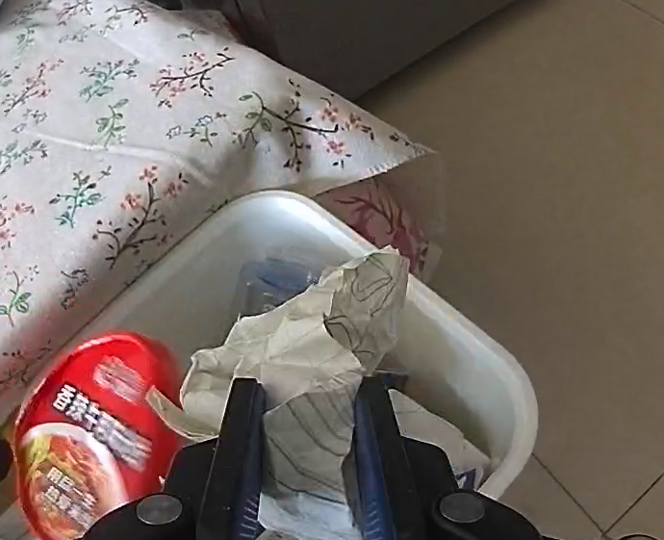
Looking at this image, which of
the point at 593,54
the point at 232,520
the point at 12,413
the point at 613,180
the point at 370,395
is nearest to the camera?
the point at 232,520

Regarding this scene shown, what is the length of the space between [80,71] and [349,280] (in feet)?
1.121

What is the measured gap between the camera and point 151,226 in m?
0.308

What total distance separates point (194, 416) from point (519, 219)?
20.82 inches

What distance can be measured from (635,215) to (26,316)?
58.1cm

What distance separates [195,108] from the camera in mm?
329

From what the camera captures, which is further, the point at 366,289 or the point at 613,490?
the point at 613,490

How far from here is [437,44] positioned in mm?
695

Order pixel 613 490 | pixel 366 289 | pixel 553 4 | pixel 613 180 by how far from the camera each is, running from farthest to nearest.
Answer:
1. pixel 553 4
2. pixel 613 180
3. pixel 613 490
4. pixel 366 289

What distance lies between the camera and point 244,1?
0.542 meters

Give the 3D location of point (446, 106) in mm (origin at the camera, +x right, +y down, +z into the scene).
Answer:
(143, -201, 705)

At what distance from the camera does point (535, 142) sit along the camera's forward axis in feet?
2.147

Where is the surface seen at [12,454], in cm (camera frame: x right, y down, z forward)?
(-9.6, 5.7, 15.5)

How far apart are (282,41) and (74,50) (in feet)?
0.723

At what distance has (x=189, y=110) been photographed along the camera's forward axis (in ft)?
1.081

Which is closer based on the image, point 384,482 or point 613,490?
point 384,482

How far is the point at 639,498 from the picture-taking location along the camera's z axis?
0.447m

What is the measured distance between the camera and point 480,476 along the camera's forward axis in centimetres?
33.7

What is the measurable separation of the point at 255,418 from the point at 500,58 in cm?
73.4

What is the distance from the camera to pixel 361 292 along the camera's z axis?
0.144m

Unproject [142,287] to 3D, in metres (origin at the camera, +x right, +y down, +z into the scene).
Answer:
(-0.108, 0.010, 0.327)

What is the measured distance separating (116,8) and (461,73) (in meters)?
0.462
